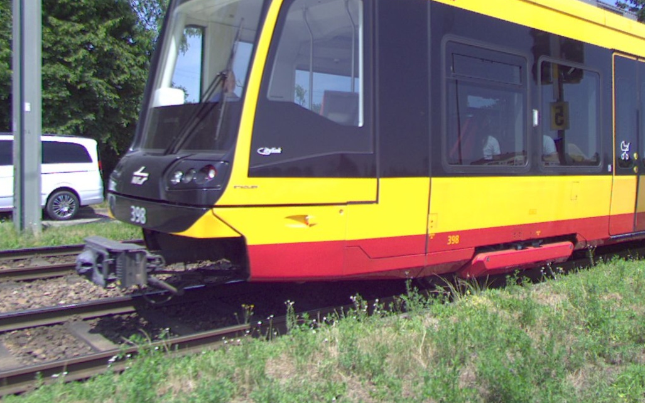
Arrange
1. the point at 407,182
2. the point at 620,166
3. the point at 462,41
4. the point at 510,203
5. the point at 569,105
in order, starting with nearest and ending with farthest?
1. the point at 407,182
2. the point at 462,41
3. the point at 510,203
4. the point at 620,166
5. the point at 569,105

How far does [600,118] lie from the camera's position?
7779mm

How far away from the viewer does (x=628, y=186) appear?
8403mm

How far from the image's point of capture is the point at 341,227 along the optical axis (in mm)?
5256

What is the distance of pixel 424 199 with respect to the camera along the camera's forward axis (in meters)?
5.75

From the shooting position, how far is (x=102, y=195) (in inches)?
216

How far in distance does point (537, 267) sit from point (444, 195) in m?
2.75

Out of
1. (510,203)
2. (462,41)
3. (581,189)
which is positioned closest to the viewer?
(462,41)

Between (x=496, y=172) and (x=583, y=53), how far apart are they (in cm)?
239

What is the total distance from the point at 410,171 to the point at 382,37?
1164 millimetres

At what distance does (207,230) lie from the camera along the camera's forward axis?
15.4ft

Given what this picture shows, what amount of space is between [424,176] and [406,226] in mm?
483

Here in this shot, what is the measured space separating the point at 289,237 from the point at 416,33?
2082mm

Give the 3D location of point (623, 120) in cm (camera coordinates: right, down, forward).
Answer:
(461, -120, 949)

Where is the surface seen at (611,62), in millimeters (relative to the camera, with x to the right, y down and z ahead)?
(3741, -1738, 7979)

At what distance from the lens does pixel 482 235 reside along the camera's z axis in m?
6.35

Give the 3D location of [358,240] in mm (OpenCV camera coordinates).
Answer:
(310, 313, 5352)

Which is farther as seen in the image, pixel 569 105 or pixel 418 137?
pixel 569 105

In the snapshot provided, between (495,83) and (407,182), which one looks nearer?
(407,182)

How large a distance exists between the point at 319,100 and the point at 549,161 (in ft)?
10.5

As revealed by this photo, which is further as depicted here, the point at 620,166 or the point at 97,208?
the point at 620,166

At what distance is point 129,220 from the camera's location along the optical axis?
4.96 metres

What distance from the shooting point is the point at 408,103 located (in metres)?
5.51
